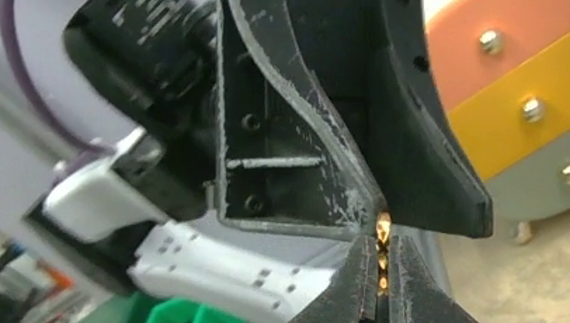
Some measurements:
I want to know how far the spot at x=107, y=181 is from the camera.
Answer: 46.8cm.
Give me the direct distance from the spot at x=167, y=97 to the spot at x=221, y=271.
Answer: 26.3cm.
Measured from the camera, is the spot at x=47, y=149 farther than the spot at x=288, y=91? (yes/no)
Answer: Yes.
